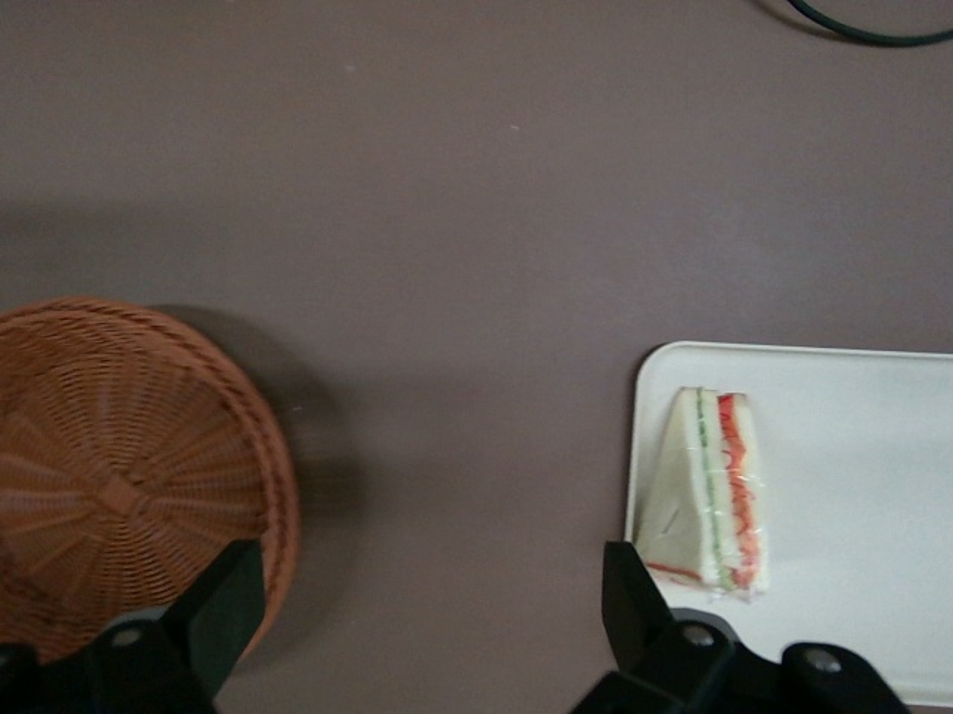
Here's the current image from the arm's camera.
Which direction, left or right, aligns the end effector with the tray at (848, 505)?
right
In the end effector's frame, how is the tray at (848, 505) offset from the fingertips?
0.289 m right, 0.096 m down, 0.252 m forward
